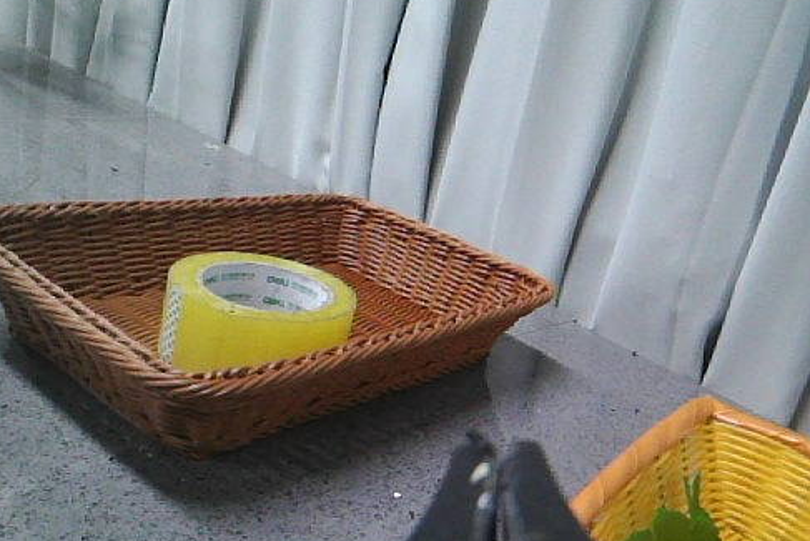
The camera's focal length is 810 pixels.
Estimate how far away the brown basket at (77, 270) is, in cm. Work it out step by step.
Physical size ≈ 31.1 cm
Opposite edges: (11, 332), (519, 316)
Size in pixels = √((519 − 11)² + (332 − 316)²) = 508 px
Distance from the camera = focal length × physical size / size in pixels = 810 × 31.1 / 508 = 49.6 cm
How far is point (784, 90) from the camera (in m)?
0.635
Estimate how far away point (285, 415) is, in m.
0.444
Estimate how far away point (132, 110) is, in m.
1.098
